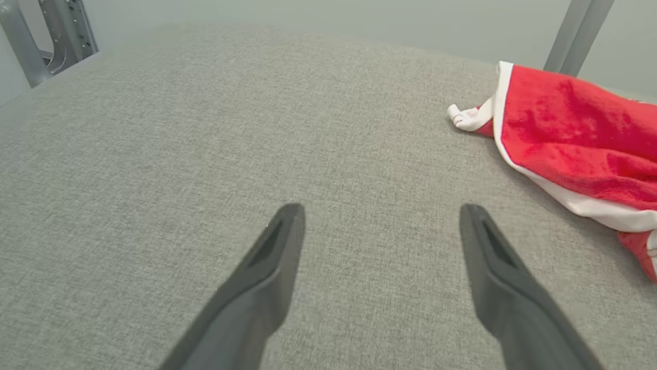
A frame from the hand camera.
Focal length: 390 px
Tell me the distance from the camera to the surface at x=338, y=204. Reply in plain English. The surface at x=338, y=204 lies at roughly 21.6 cm from the camera.
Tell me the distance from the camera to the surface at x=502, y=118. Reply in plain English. The surface at x=502, y=118 lies at roughly 25.0 cm from the camera.
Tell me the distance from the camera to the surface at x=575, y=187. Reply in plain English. The surface at x=575, y=187 lies at roughly 21.2 cm from the camera.
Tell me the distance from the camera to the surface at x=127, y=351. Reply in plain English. The surface at x=127, y=351 lies at roughly 15.9 cm from the camera.
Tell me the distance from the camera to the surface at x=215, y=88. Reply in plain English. The surface at x=215, y=88 lies at roughly 30.1 cm from the camera.
